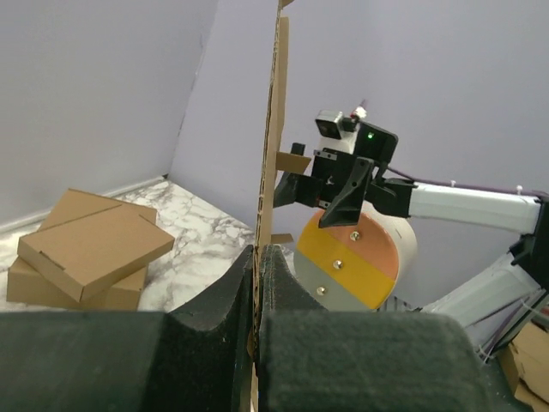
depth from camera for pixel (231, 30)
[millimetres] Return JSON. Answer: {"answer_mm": 881}
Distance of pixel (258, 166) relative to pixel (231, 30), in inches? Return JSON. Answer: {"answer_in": 14.5}
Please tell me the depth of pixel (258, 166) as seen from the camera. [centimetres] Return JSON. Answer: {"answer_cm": 97.2}
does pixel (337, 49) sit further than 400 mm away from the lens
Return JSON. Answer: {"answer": true}
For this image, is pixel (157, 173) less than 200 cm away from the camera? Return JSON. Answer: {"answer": true}
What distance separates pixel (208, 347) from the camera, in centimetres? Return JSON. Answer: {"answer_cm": 4.5}
